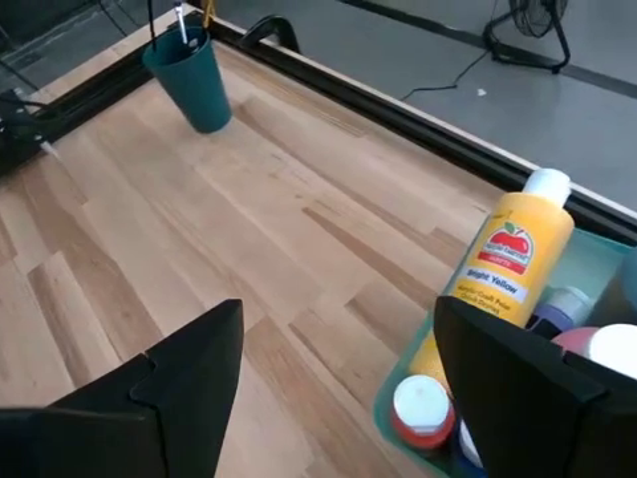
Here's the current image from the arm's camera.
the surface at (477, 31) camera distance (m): 2.03
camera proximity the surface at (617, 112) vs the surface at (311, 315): surface at (311, 315)
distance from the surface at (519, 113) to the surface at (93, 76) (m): 1.51
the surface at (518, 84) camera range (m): 1.76
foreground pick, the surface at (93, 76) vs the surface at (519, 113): surface at (93, 76)
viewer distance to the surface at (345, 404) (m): 0.32
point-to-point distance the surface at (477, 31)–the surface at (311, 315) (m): 2.10
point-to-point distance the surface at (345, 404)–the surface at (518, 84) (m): 1.80
